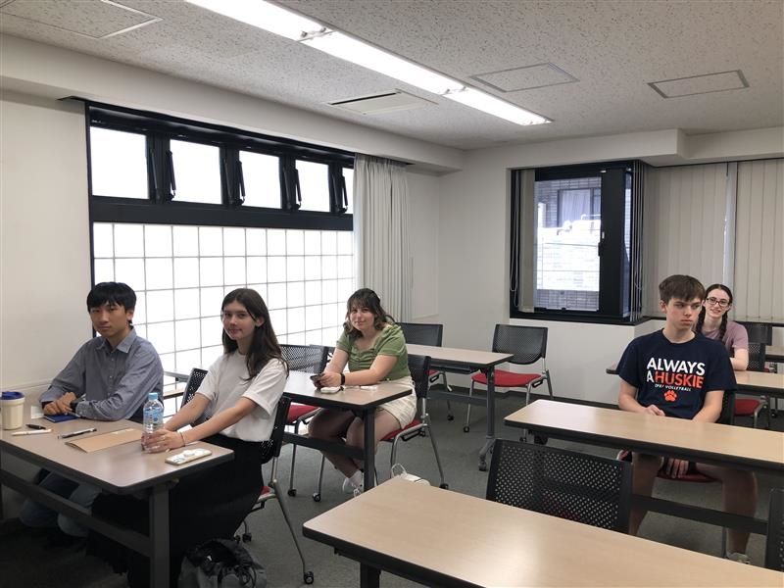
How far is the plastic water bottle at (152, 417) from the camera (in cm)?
238.3
